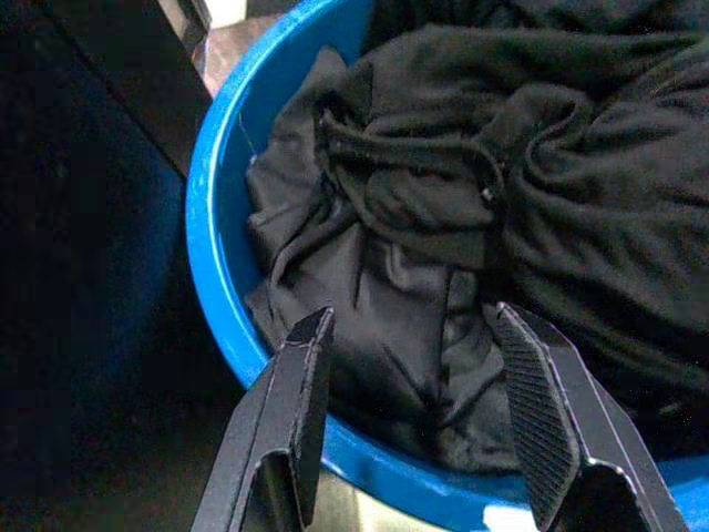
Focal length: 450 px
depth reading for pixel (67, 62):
16.3 cm
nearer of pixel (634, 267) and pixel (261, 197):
pixel (634, 267)
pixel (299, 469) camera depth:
7.1 cm
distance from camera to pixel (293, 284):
19.4 cm
